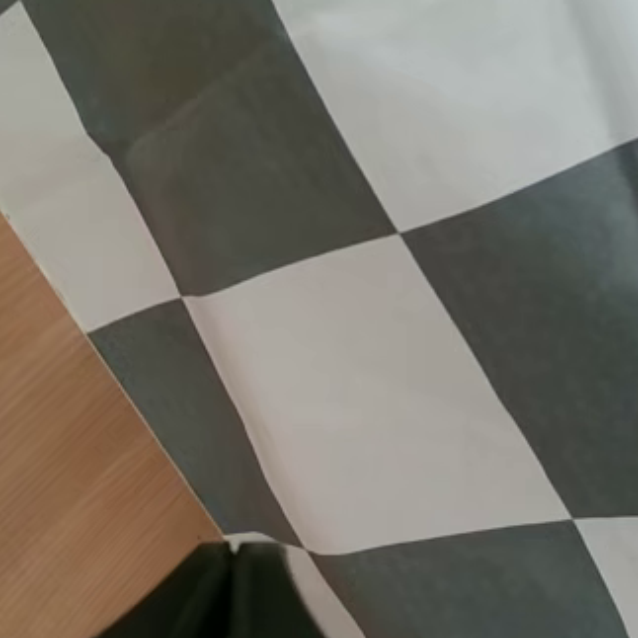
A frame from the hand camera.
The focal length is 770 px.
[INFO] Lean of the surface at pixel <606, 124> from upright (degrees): 12
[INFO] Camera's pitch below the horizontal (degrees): 36
